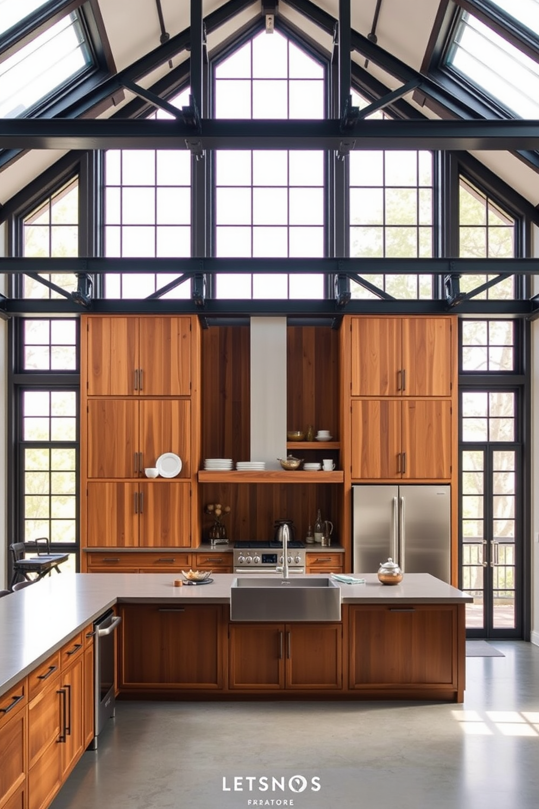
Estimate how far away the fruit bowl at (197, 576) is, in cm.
555.5
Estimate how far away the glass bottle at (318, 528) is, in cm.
760.9
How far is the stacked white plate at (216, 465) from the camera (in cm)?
736.3
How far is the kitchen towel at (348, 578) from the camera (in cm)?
556.2
